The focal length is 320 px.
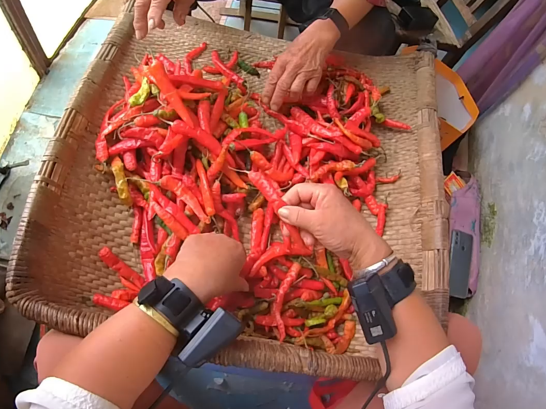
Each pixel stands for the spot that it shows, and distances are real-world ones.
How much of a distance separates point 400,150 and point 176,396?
0.722m

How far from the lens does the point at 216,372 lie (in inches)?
26.23

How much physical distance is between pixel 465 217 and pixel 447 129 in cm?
23.0

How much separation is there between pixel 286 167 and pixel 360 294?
0.255 m

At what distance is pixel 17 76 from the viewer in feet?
2.314

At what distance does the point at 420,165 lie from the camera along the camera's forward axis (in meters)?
0.499

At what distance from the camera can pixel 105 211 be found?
410mm

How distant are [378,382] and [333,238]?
197 mm

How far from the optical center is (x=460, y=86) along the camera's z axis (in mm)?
761

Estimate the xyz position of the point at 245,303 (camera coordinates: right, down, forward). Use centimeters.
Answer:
(-3.5, 13.7, 42.3)

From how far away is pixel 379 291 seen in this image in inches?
11.23

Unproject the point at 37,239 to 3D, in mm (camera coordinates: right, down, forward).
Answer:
(-276, 44, 301)

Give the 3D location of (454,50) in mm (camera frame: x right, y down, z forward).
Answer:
(600, -479, 817)

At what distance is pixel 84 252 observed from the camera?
1.209 ft

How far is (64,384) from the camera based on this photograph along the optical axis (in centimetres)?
19.9

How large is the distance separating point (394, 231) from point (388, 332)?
0.236m

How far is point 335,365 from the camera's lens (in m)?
0.333

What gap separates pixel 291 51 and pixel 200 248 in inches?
13.47
